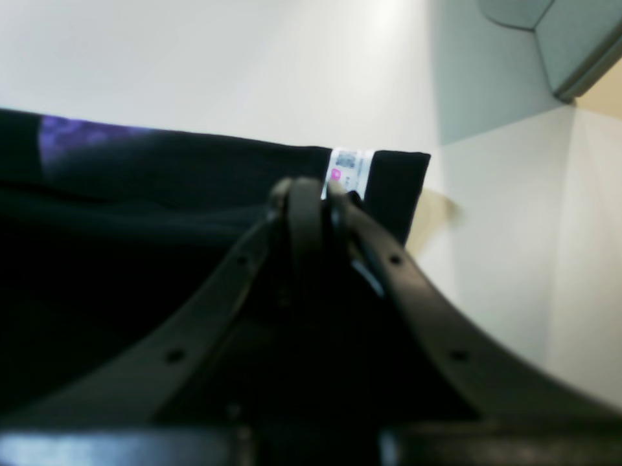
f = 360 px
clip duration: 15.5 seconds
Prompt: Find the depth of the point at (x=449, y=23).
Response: 382 millimetres.

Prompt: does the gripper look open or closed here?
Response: closed or nearly closed

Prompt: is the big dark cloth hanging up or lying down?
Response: lying down on the surface

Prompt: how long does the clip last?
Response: the clip lasts 15.5 seconds.

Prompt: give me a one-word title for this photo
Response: fabric

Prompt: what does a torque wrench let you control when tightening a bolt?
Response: how much torque is applied

